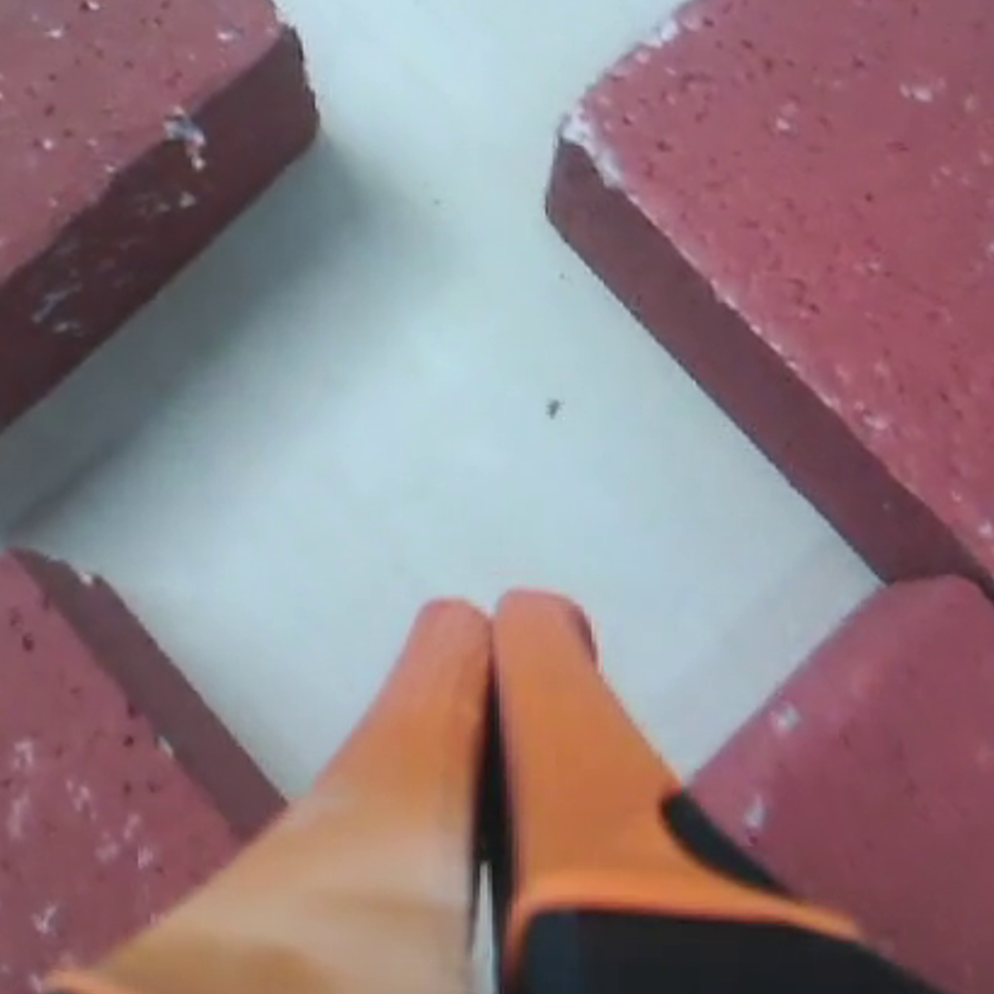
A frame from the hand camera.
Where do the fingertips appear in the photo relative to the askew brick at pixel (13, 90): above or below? below
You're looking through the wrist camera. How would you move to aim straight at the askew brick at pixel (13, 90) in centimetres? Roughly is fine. left: 9 centimetres and up: 4 centimetres
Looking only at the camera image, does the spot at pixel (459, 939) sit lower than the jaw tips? yes
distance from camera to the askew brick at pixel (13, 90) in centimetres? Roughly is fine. roughly 21 centimetres
